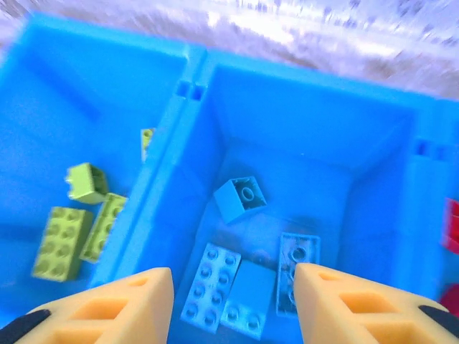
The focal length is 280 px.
[request] If a banner gradually covered the image from the top down, which of the light-blue lego near (239, 196) or the yellow-green brick near (58, 261) would be hidden first?
1. the light-blue lego
2. the yellow-green brick
[reply] 1.
[request] If the light-blue lego near (239, 196) were turned to face away from the yellow-green brick near (58, 261), which way would it face in the image, right or left?
1. right
2. left
[reply] 1.
[request] A cursor meant for the light-blue lego near (239, 196) was placed on the yellow-green brick near (58, 261) by mistake. Which direction, as seen in this photo, corrects it: left or right?
1. left
2. right
[reply] 2.
